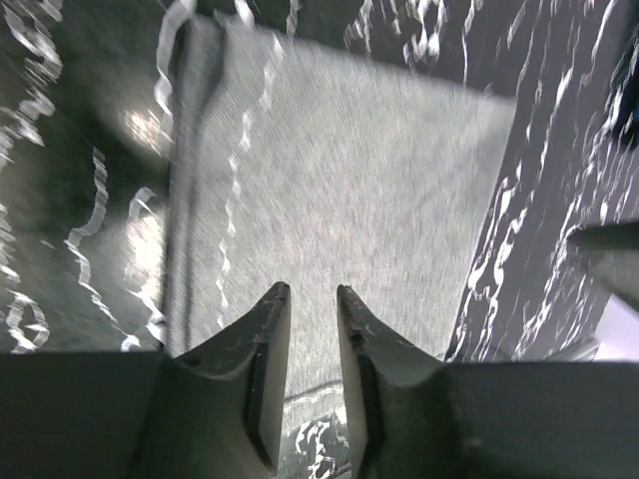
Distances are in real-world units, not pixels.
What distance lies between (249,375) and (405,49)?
0.22 metres

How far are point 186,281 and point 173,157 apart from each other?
6.5 cm

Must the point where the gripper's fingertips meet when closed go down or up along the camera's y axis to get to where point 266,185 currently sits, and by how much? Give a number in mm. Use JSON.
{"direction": "up", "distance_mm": 50}

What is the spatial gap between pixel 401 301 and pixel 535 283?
0.24 meters

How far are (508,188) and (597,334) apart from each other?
1.815 feet

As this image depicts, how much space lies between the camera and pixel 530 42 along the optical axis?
0.29 m

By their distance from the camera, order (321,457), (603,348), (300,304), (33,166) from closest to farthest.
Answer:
(33,166) → (300,304) → (321,457) → (603,348)

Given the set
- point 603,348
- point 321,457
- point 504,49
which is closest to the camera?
point 504,49

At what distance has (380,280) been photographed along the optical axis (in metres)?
0.29

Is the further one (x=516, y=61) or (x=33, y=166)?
(x=516, y=61)

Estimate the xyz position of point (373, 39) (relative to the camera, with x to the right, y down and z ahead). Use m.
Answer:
(0.029, -0.113, 0.214)

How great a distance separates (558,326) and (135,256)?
0.59 metres

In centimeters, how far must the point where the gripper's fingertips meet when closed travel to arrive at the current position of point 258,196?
8.0

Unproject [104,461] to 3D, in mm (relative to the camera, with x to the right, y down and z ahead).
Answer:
(-16, 17, 29)

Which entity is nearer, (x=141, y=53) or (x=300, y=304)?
(x=141, y=53)

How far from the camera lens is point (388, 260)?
286 mm

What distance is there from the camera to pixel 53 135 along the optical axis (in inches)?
5.85

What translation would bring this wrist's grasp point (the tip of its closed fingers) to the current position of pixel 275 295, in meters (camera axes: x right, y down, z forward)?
(-0.013, -0.002, -0.023)

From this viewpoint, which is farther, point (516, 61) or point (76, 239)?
point (516, 61)

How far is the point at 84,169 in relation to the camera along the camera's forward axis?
15.8cm

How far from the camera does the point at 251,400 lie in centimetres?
6.1

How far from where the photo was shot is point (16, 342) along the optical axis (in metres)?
0.17

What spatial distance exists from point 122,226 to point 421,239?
0.21 m

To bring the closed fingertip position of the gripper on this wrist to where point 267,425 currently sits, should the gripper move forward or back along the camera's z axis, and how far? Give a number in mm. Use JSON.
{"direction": "back", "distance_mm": 70}

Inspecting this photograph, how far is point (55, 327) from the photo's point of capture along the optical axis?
0.572 feet

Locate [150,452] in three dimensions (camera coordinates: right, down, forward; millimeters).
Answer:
(-15, 18, 34)

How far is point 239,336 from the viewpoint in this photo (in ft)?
0.30
